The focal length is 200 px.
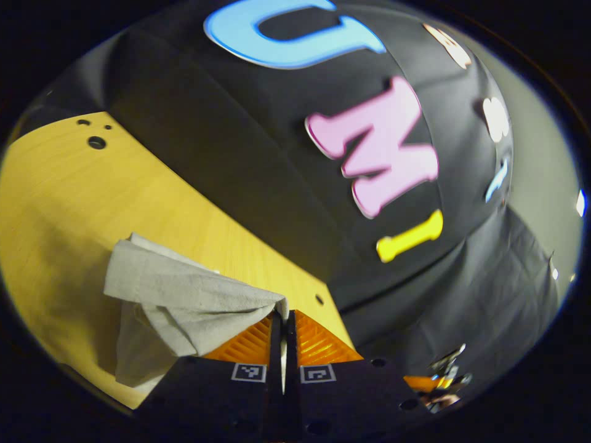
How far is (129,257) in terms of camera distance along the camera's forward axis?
0.279 ft

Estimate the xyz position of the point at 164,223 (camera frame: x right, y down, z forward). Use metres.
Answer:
(-0.249, 0.002, 0.316)

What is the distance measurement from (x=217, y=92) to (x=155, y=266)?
0.327 meters

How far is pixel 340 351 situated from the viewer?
3.08 inches

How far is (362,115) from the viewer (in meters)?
0.306

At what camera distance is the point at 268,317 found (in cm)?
11.7

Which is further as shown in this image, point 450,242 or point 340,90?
point 450,242

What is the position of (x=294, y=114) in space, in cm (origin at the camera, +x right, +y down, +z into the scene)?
(0.0, -21.5, 29.9)

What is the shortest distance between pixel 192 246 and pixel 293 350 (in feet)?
1.090

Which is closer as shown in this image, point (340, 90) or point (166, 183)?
point (340, 90)

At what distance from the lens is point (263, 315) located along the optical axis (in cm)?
11.5

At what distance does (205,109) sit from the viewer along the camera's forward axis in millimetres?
275

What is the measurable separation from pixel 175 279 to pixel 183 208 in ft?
1.159

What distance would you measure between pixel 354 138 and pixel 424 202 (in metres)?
0.322

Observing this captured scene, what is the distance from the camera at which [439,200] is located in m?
0.489

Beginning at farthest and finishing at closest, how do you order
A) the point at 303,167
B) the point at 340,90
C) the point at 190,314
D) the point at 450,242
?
the point at 450,242
the point at 303,167
the point at 340,90
the point at 190,314

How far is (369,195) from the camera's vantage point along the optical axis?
44.7cm
